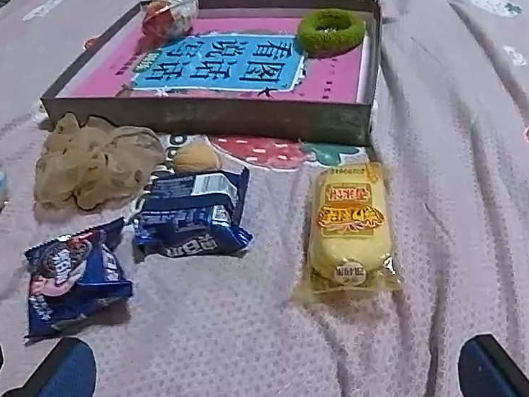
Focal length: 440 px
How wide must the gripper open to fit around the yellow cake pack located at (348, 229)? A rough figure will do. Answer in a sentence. The real-world width of the yellow cake pack located at (348, 229) is close to 4 centimeters.
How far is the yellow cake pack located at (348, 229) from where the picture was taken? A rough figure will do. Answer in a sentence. The range from the camera to the yellow cake pack located at (348, 229) is 23 centimeters.
